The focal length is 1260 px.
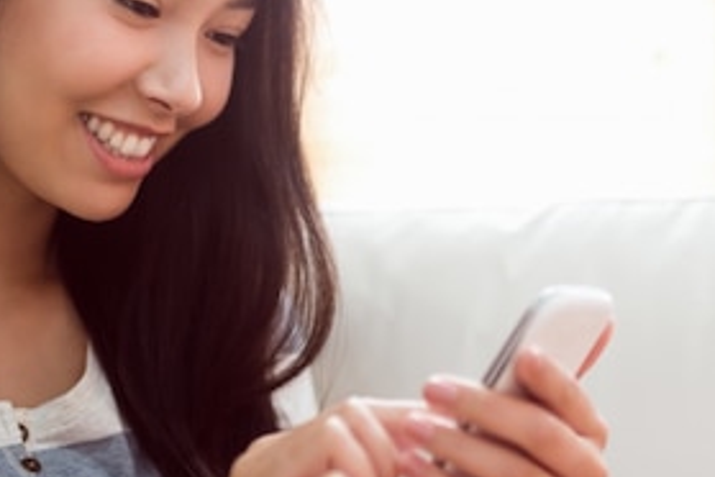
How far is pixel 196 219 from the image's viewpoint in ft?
3.57

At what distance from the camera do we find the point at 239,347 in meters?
1.05

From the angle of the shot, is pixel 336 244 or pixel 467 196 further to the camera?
pixel 467 196

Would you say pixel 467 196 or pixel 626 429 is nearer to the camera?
pixel 626 429

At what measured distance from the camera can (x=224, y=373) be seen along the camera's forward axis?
3.40ft

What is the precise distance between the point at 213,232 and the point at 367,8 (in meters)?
1.85

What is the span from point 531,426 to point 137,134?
1.38 ft

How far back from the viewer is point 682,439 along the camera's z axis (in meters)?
1.01

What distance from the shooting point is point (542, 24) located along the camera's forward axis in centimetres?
278

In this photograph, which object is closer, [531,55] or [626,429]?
[626,429]

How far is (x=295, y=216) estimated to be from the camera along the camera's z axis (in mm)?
1070

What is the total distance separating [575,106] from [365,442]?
2201mm

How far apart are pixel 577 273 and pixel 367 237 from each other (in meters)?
0.21

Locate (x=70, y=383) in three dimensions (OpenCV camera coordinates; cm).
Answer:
(-22, 11, 98)

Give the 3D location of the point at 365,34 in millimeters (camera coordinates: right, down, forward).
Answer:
(19, -462, 2857)

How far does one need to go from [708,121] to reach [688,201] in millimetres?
1675

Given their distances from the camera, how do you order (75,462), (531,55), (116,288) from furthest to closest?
(531,55), (116,288), (75,462)

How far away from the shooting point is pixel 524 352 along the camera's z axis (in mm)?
649

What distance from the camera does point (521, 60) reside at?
2.79 meters

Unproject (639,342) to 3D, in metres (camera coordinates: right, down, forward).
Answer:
(0.24, 0.09, 1.05)

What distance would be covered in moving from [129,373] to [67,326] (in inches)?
2.8

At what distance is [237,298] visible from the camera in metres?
1.06

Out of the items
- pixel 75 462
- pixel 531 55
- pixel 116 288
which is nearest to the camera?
pixel 75 462
